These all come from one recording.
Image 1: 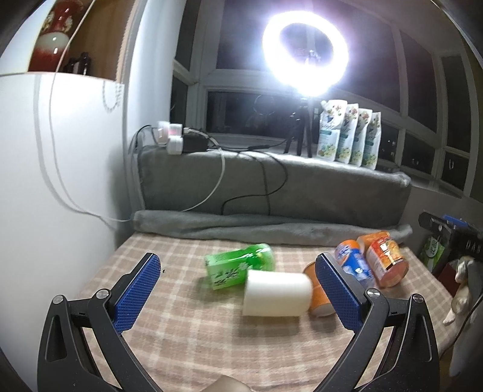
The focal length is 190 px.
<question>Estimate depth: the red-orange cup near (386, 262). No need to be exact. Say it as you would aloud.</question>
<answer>twenty-seven centimetres</answer>
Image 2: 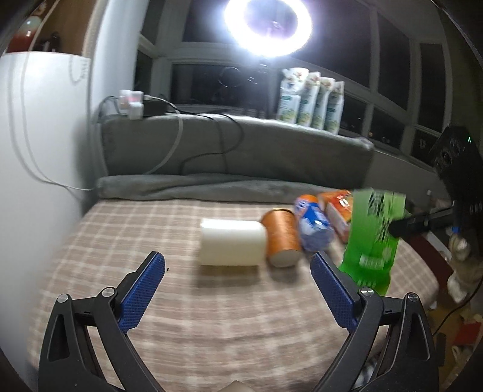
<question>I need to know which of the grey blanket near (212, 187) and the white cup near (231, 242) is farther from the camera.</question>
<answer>the grey blanket</answer>
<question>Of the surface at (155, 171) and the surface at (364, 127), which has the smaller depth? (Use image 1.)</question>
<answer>the surface at (155, 171)</answer>
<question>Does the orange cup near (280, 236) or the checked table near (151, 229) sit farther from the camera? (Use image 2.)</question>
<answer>the checked table</answer>
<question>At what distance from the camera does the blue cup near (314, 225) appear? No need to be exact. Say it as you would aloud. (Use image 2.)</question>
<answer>thirty-one centimetres</answer>
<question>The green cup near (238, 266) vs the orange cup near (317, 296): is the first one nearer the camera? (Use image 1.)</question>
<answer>no</answer>
